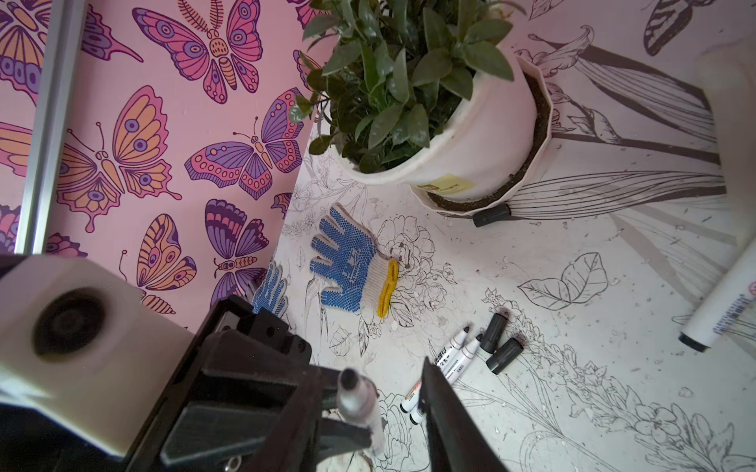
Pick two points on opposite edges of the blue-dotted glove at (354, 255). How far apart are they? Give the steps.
Physical span ≈ 12.6 cm
Edges: (342, 309), (362, 227)
Apparent span = √((362 − 342)² + (309 − 227)²) = 84 px
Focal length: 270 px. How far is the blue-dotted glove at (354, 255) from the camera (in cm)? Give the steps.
Depth = focal length × physical span / apparent span = 270 × 12.6 / 84 = 40.5 cm
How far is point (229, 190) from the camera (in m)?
0.612
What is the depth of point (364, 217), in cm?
42.3
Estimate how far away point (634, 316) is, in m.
0.192
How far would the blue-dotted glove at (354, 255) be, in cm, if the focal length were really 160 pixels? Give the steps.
Depth = focal length × physical span / apparent span = 160 × 12.6 / 84 = 24.0 cm
